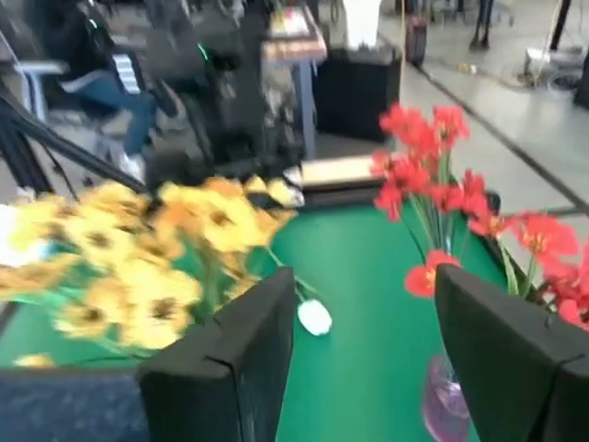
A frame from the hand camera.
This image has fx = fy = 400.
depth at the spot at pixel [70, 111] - 2.400 m
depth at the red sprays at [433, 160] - 0.332 m
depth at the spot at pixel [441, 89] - 3.548 m
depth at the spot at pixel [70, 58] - 2.205 m
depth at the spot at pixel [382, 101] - 2.547 m
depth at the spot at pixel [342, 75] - 2.591 m
